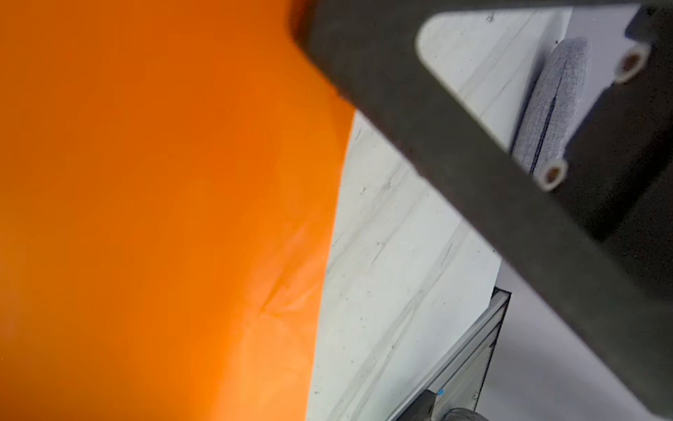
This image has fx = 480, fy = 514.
In this photo, of point column 603, row 267 and point column 49, row 165, the more distant one is point column 603, row 267.
In this image, the depth of point column 332, row 298 is roughly 11.2 inches.
As the crow flies, point column 332, row 298 to point column 667, row 217 is 8.3 inches.
As the crow flies, point column 611, row 201 to point column 493, row 224 is 1.2 inches.
Of point column 493, row 224 and point column 391, row 280, the shallower in depth is point column 493, row 224.
By my estimate, point column 667, row 217 is 3.4 inches from the camera.
